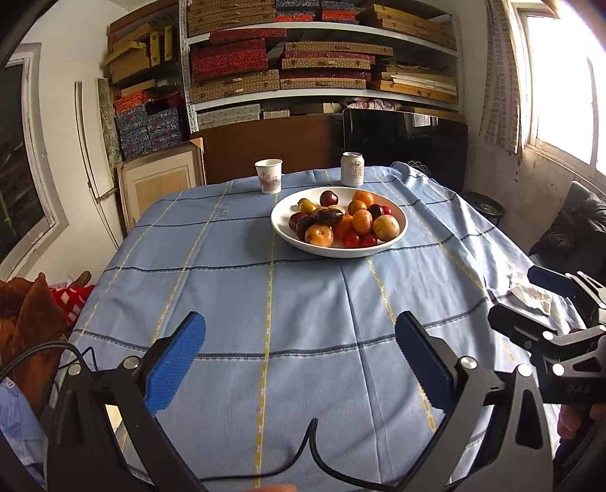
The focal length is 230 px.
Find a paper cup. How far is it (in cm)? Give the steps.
Pixel: (270, 168)
Edge pixels: (258, 176), (281, 176)
Span in pixels = 281 − 258 = 23 px
Actual span ≈ 6.1 cm
Distance from the camera = focal length × actual span / span in pixels = 230 × 6.1 / 23 = 61.0 cm
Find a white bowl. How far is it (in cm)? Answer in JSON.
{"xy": [287, 207], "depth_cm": 47.7}
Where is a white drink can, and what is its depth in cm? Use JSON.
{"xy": [352, 161], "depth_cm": 58.0}
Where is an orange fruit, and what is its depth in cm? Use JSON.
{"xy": [344, 226], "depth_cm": 38.1}
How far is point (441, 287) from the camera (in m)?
0.30
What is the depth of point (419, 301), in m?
0.29
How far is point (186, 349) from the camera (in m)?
0.09
